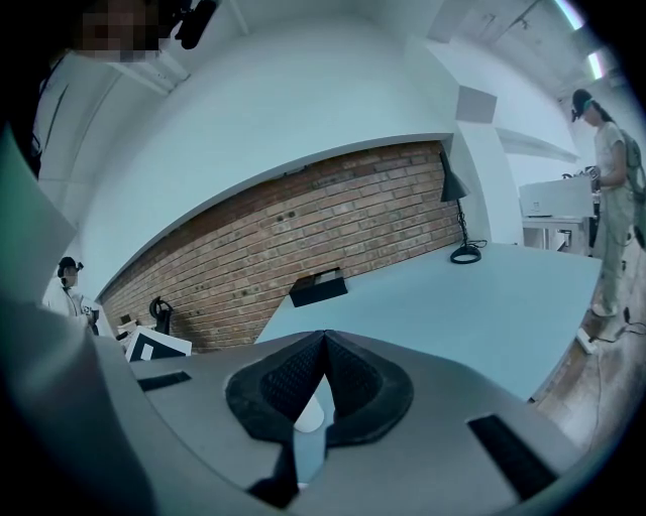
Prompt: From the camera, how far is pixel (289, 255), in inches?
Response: 33.7 inches

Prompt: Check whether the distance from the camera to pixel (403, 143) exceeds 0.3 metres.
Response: yes

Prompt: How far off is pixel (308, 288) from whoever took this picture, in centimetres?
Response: 66.2 centimetres

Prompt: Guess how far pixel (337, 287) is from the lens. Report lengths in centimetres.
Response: 65.6 centimetres

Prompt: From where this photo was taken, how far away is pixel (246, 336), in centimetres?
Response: 94.6 centimetres

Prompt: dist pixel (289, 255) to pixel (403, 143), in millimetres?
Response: 970 millimetres

